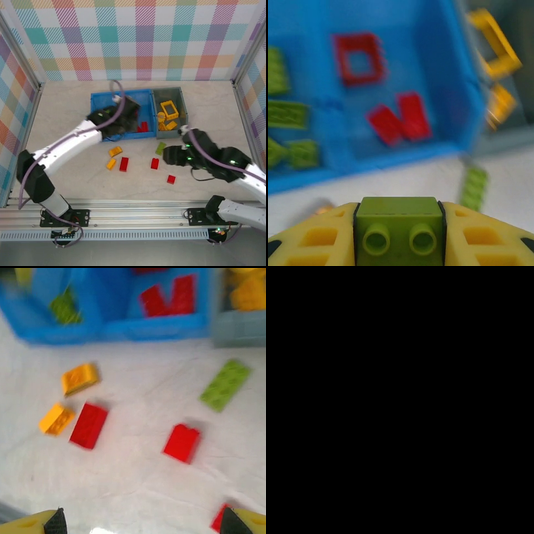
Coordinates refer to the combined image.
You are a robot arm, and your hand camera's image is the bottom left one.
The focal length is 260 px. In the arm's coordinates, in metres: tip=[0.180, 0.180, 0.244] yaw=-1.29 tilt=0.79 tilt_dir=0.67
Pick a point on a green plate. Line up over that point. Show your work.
Green plate: at (225, 384)
Spot straight below the gripper: (212, 501)
Error right in the picture ≈ 0.028 m
Error up in the picture ≈ 0.139 m
Picture right, in the arm's axes = (cos(yaw), sin(yaw)) = (cos(-1.29), sin(-1.29)) = (0.277, -0.961)
Picture up, in the arm's axes = (-sin(yaw), cos(yaw)) = (0.961, 0.277)
Move = error right × picture right + error up × picture up = 0.028 × (0.277, -0.961) + 0.139 × (0.961, 0.277) = (0.141, 0.012) m
Goal = tip + move = (0.180, 0.180) + (0.141, 0.012) = (0.321, 0.192) m
Distance to move = √(0.141² + 0.012²) = 0.142 m
Lined up before the move (within 0.02 m)? 0.142 ≥ 0.02, so no
